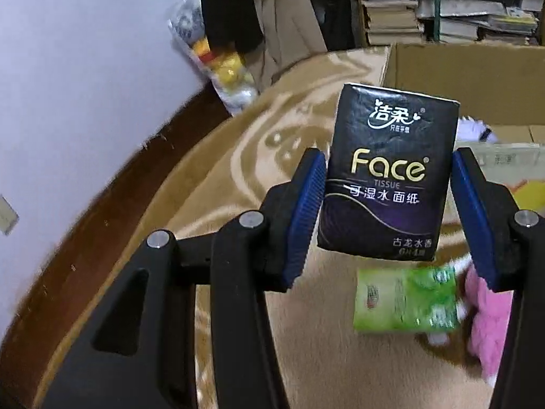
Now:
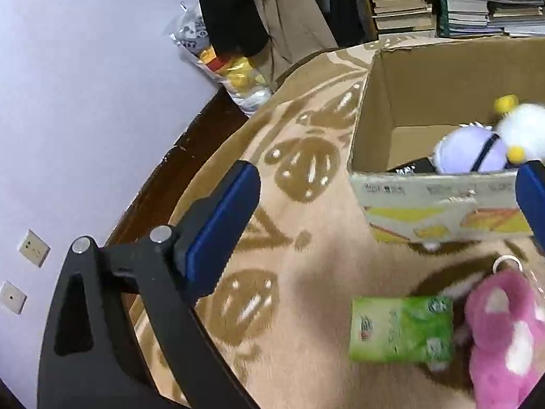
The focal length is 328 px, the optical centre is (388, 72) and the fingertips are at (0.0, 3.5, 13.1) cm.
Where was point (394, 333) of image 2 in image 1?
[400, 301]
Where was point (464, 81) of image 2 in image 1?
[467, 79]
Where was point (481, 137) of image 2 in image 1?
[477, 130]
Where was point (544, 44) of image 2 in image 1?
[539, 52]
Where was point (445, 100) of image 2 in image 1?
[448, 94]
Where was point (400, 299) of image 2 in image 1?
[405, 269]
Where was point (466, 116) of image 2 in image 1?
[464, 113]
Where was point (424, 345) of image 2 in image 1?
[430, 313]
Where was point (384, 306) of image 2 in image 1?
[389, 275]
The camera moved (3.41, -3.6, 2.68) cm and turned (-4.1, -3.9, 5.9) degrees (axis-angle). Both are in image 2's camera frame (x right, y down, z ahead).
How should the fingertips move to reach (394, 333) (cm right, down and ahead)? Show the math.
Same point in image 1: (400, 301)
Lens distortion: too large to triangulate
Depth ~ 17.6 cm
Right of the camera ~ 0.4 cm
Down from the camera ~ 18.3 cm
From the fingertips = (right, down, depth) - fingertips = (0.4, 18.3, 17.6) - (0.0, 3.5, 13.1) = (0.4, 14.8, 4.5) cm
If I closed now, would that point be between the fingertips? no
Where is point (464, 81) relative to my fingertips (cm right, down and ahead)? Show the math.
Same point in image 1: (467, 79)
Lens distortion: small
With the camera's turn undone = (467, 79) rotated by (4.1, 3.9, -5.9) degrees = (490, 46)
Disparity in y = 46 - 81 = -35 px
Pixels from centre = 46 - 72 = -26 px
Depth = (focal length * move down - pixels from centre * move ahead) / disparity = (328 * (-3.6) - (-26) * 2.68) / (-35) = (-1180.8 - (-69.68)) / (-35) = -1111.12 / (-35) = 31.7 cm
Right of the camera ~ 7.5 cm
Down from the camera ~ 0.9 cm
From the fingertips = (right, down, depth) - fingertips = (7.5, 0.9, 31.7) - (0.0, 3.5, 13.1) = (7.5, -2.6, 18.6) cm
If I closed now, would that point be between the fingertips? no
